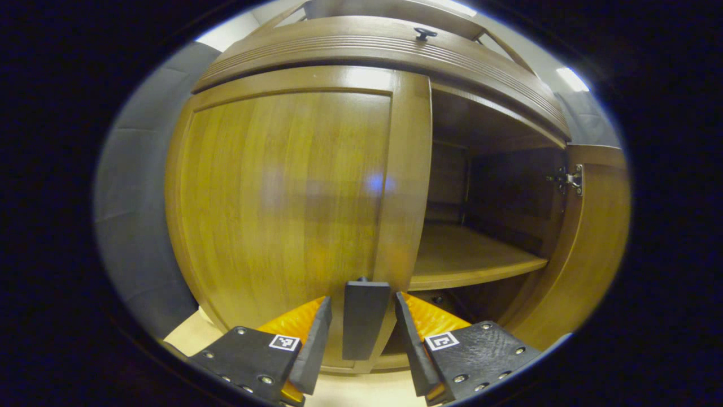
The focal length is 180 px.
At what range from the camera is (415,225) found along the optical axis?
0.13 meters

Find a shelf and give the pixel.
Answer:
(469, 260)

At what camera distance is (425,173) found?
0.12 m
